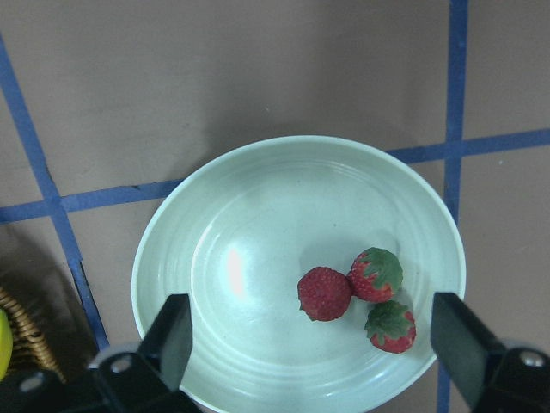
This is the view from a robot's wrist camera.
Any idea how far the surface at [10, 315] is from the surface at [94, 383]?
about 16.1 centimetres
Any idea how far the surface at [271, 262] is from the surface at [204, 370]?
about 8.5 centimetres
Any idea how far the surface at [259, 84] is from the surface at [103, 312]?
about 17.7 centimetres
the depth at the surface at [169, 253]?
about 23.2 centimetres
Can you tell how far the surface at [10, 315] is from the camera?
about 21.7 centimetres
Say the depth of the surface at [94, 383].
about 9.4 centimetres
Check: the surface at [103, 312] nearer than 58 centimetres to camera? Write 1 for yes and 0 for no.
1
